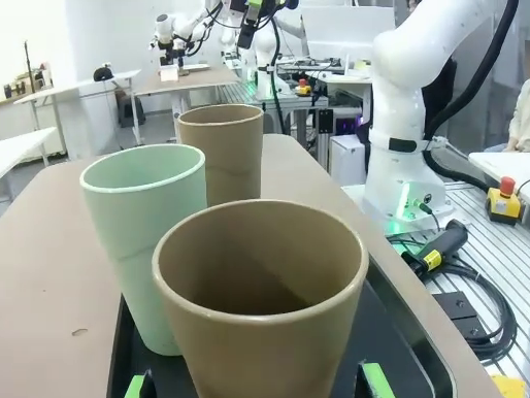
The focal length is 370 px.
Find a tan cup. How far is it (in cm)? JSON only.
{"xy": [259, 278], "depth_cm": 20.5}
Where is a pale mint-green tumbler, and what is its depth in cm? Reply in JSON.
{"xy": [142, 190], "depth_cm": 21.0}
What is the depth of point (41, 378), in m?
0.287
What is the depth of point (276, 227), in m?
0.190
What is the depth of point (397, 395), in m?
0.256
